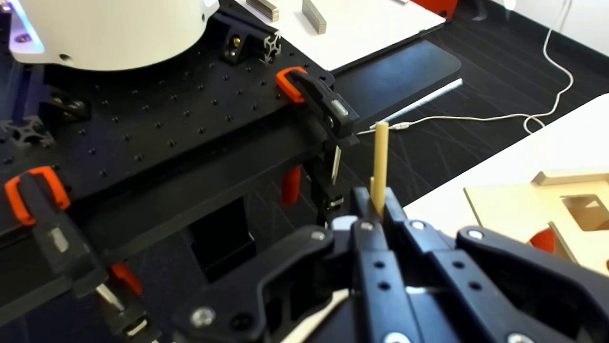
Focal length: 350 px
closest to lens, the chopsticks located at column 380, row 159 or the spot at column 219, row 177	The chopsticks located at column 380, row 159
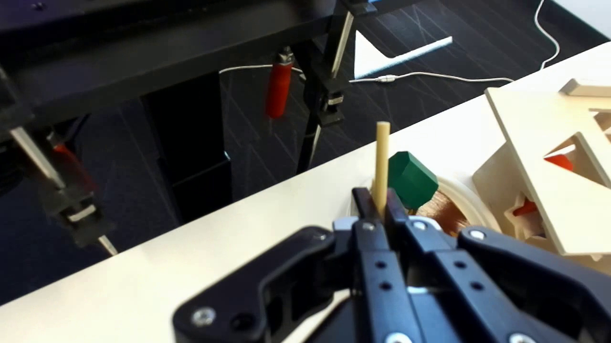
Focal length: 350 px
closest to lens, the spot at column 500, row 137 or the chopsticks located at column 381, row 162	The chopsticks located at column 381, row 162
